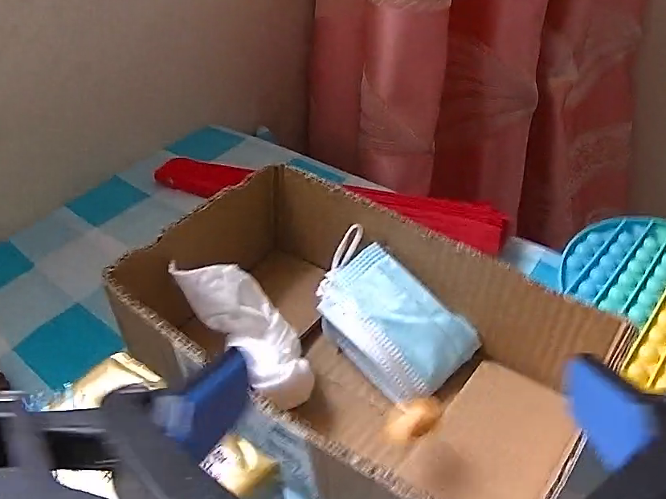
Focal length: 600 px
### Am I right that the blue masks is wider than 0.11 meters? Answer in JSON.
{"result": false}

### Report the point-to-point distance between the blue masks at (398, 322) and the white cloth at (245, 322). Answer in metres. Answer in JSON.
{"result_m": 0.079}

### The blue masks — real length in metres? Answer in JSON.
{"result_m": 0.087}

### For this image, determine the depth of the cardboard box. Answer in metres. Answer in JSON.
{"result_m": 0.285}

